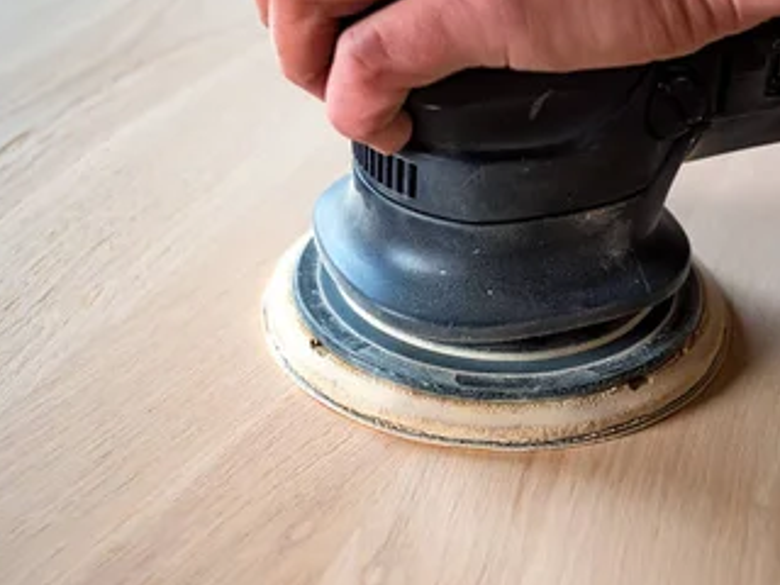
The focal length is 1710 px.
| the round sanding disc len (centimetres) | 14 |
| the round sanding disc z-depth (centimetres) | 55 |
